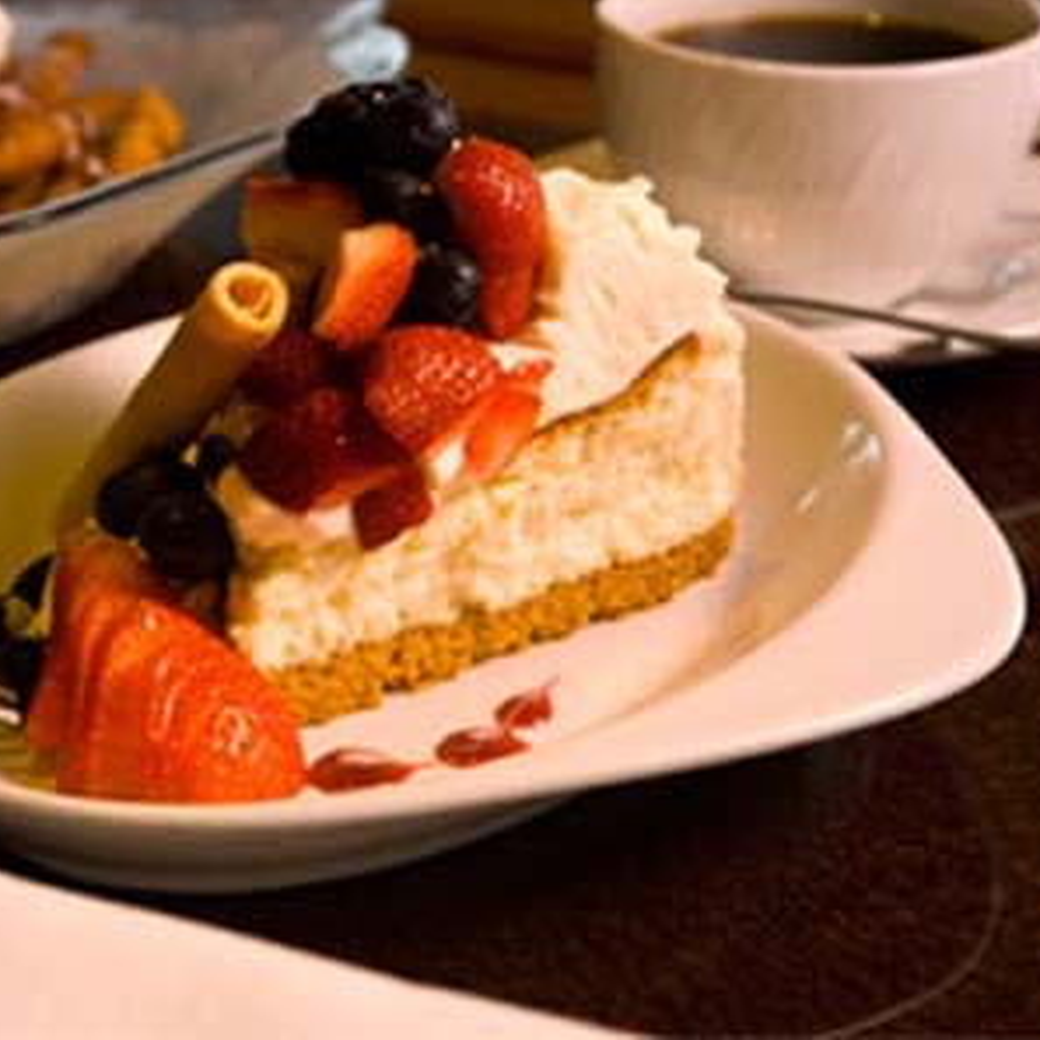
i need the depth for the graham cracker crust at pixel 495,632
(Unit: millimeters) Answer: ~616 mm
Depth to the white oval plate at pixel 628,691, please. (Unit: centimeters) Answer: ~60.4 cm
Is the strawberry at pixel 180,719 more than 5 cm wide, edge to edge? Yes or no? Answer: no
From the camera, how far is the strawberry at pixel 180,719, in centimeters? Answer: ~55.6 cm
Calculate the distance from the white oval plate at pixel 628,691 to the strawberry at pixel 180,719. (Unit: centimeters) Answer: ~9.2 cm
